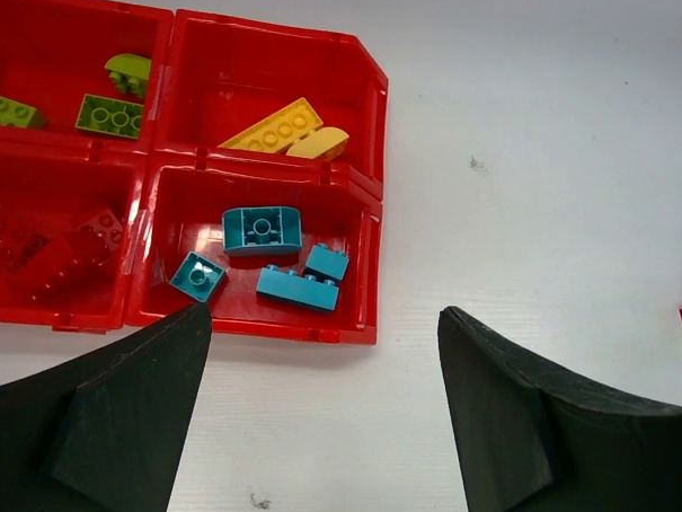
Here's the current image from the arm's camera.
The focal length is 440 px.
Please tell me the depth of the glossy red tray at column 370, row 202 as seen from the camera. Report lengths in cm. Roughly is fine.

The depth is 35 centimetres.

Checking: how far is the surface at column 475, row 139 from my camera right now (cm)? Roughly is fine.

Maybe 44 centimetres.

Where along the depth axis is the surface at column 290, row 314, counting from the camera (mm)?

The surface at column 290, row 314 sits about 367 millimetres away.

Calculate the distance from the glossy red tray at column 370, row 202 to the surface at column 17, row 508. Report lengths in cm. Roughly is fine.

It's about 31 centimetres.

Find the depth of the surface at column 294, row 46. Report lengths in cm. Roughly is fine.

Roughly 35 centimetres from the viewpoint.

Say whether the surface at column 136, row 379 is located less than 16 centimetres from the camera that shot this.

yes

